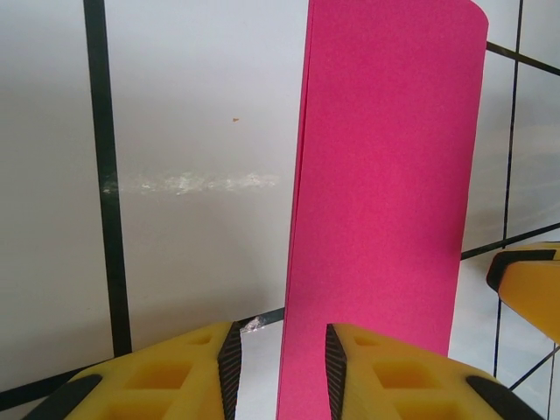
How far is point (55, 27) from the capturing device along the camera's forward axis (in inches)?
2.67

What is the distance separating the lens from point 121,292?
80mm

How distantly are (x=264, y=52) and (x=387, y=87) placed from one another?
0.172 feet

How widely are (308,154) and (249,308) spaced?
5.0cm

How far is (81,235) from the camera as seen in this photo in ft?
0.24

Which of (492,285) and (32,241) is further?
(492,285)

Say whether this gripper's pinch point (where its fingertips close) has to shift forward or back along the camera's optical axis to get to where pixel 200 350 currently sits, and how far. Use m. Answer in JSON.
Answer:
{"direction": "back", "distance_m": 0.019}

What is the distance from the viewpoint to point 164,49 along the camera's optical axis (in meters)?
0.08

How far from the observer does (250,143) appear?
95 mm

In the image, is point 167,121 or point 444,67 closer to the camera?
point 167,121

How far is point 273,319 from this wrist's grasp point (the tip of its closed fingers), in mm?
13

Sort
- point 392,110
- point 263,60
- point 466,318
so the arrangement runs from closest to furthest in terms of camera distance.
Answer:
point 263,60 → point 392,110 → point 466,318

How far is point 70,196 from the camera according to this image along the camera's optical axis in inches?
2.84

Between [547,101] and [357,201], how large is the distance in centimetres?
17.3

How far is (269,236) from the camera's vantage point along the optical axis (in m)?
0.10

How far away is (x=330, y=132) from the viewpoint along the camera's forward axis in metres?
0.11

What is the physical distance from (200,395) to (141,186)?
1.84 inches

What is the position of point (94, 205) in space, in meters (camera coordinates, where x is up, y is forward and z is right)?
(0.001, 0.075, -0.040)

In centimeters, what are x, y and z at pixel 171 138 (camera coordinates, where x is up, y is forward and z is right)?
(1.8, 8.3, -2.6)

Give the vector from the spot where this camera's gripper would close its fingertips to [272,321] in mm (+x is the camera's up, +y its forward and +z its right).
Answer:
(1, 12, -3)

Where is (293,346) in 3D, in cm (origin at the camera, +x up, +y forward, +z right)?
(-4.4, 11.2, 0.5)

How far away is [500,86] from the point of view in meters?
0.17

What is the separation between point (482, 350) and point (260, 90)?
0.19 meters

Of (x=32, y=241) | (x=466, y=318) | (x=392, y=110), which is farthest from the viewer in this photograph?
(x=466, y=318)

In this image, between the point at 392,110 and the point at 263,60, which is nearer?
the point at 263,60

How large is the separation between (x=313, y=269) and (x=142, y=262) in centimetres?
5.4

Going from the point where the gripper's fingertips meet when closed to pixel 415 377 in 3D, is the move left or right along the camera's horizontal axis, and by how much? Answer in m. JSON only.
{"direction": "right", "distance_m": 0.027}
